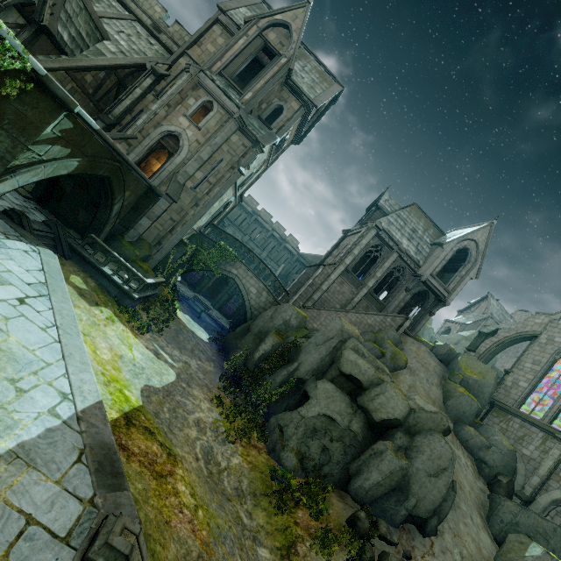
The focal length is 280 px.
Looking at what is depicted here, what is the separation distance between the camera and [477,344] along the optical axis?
2775 centimetres

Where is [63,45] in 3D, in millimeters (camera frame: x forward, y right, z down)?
(15469, -11964, -12979)

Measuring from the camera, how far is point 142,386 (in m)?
10.9

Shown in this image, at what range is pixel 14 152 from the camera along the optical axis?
7.64 meters

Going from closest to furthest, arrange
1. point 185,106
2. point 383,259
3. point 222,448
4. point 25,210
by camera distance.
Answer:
1. point 222,448
2. point 25,210
3. point 185,106
4. point 383,259

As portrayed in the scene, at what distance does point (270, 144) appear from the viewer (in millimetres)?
20141

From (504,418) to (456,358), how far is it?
17.2 feet

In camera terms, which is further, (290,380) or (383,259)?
(383,259)

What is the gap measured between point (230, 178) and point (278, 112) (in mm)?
12436

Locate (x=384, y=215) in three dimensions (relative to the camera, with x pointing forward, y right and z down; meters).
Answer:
(32.81, 12.15, -7.64)

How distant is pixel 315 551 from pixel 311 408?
18.1ft

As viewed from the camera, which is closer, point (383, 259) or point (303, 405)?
point (303, 405)

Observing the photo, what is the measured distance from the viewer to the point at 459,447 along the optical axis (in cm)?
1767

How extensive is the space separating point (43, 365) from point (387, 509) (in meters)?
13.9

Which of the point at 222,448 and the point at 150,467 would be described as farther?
the point at 222,448

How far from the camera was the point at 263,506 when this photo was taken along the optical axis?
410 inches

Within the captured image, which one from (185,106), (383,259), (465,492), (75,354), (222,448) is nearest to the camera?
(75,354)

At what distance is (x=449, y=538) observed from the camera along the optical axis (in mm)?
12000

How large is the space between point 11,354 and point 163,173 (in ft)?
51.1

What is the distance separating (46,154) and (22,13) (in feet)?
45.1

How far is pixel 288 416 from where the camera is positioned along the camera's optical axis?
1430cm

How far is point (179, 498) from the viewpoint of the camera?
24.1 ft

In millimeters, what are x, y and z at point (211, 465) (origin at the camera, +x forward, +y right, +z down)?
(10695, -2624, 7036)
